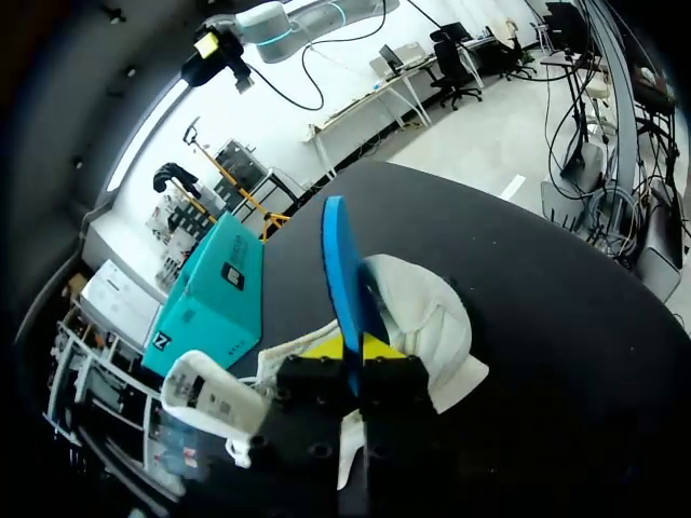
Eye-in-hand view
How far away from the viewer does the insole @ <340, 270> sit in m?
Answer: about 0.10 m
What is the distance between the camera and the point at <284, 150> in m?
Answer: about 2.70 m
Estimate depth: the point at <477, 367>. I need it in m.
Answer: about 0.14 m
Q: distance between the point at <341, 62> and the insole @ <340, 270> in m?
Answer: about 3.39 m
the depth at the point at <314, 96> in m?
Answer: about 2.44 m
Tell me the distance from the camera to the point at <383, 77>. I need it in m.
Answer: about 2.46 m
